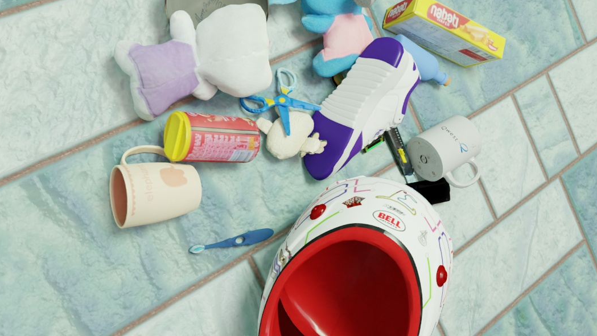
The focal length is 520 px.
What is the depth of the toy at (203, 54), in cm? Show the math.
Opposite edges: (114, 57), (266, 17)
True span: about 21.3 cm
Apparent span = sqrt((266 - 114)^2 + (57 - 17)^2) = 157 px
Depth = focal length * true span / apparent span = 520 * 21.3 / 157 = 70.5 cm
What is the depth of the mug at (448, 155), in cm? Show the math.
Opposite edges: (406, 146), (481, 145)
True span: about 13.0 cm
Apparent span = sqrt((481 - 406)^2 + (146 - 145)^2) = 75 px
Depth = focal length * true span / apparent span = 520 * 13.0 / 75 = 90.1 cm
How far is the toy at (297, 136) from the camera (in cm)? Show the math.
Opposite edges: (269, 153), (326, 141)
True span: about 8.9 cm
Apparent span = sqrt((326 - 269)^2 + (153 - 141)^2) = 58 px
Depth = focal length * true span / apparent span = 520 * 8.9 / 58 = 79.8 cm
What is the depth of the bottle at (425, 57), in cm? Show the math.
Opposite edges: (393, 37), (449, 83)
True span: about 12.7 cm
Apparent span = sqrt((449 - 393)^2 + (83 - 37)^2) = 72 px
Depth = focal length * true span / apparent span = 520 * 12.7 / 72 = 91.7 cm
